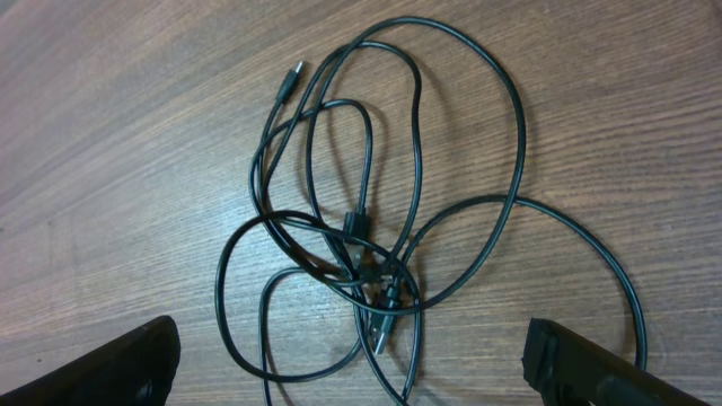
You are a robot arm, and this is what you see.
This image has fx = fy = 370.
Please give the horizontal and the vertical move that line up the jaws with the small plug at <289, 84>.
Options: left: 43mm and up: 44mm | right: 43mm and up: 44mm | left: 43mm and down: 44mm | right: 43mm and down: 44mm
left: 43mm and up: 44mm
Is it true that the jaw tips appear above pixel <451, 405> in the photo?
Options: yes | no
yes
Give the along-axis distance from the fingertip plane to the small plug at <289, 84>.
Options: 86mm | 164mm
164mm
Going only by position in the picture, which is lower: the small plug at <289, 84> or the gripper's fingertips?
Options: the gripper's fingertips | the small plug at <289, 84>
the gripper's fingertips
